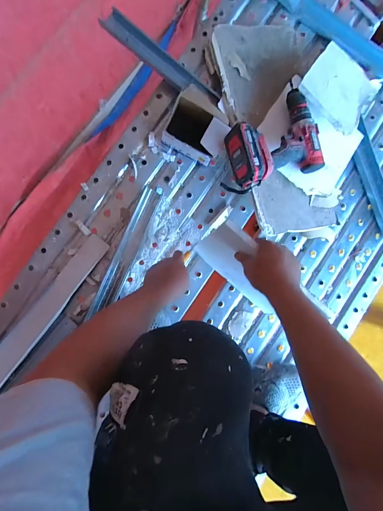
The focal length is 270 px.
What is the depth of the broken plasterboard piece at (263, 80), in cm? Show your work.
Edge pixels: (212, 53), (319, 53)
Physical size ≈ 27.4 cm
Size in pixels = 319 - 212 = 107 px
Depth = focal length * physical size / size in pixels = 270 * 27.4 / 107 = 69.1 cm
